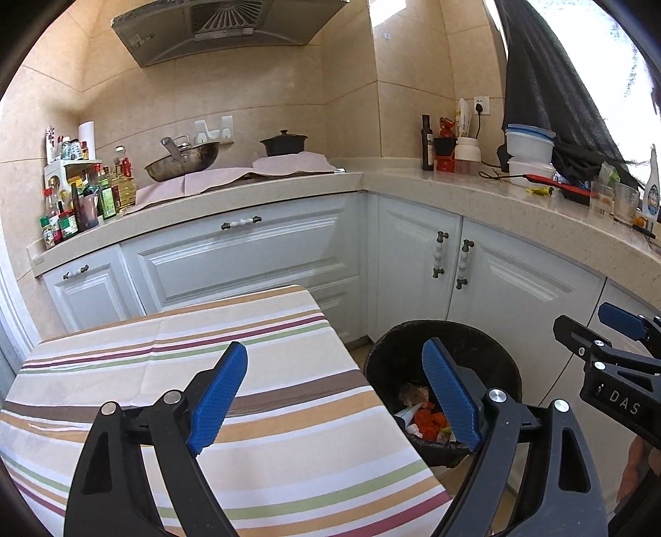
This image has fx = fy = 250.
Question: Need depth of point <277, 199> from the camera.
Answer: ~0.694m

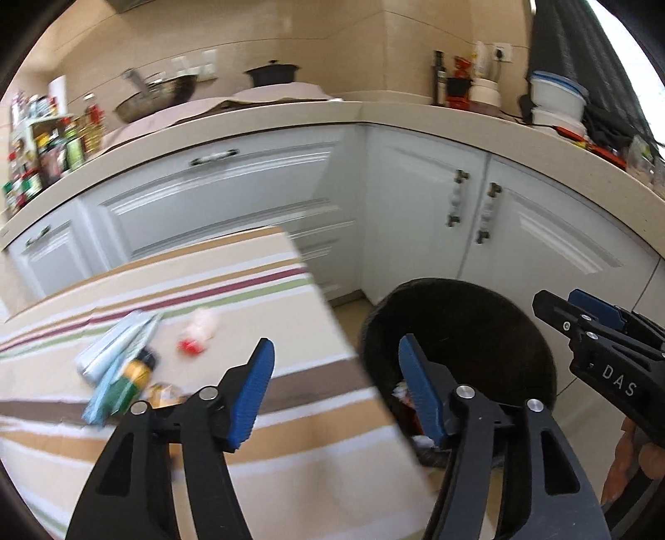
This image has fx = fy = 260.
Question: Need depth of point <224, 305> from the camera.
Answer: ~0.234m

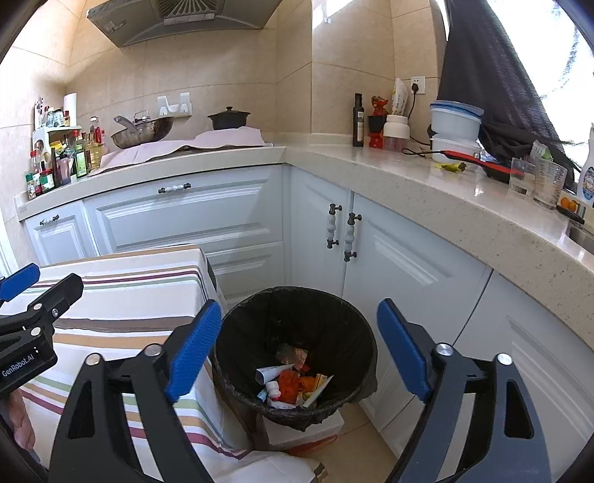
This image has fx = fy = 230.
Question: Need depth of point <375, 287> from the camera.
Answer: ~0.478m

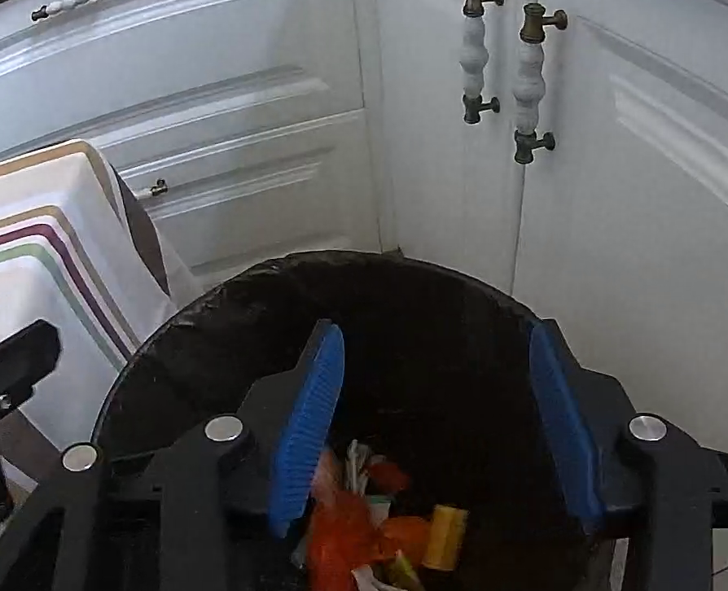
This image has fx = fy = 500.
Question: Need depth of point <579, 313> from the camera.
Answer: ~0.370m

